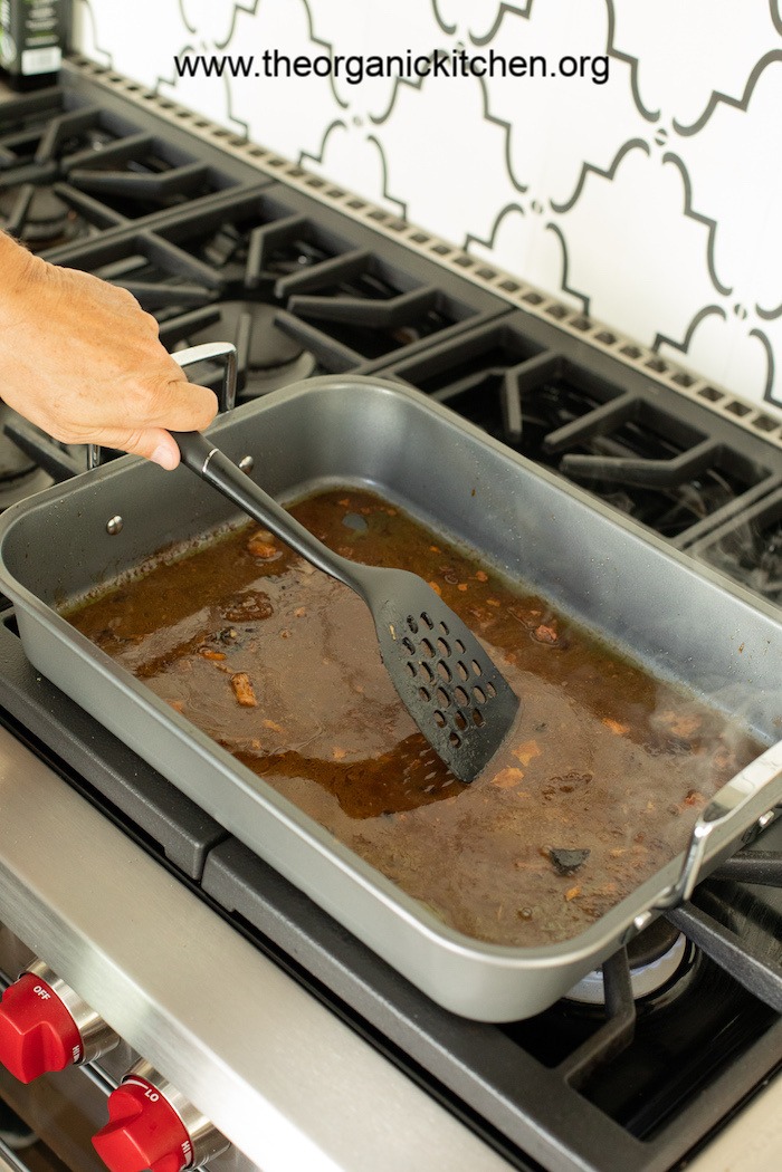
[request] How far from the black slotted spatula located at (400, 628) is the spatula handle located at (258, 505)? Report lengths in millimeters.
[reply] Around 99mm
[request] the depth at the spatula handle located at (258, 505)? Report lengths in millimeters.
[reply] Around 1078mm
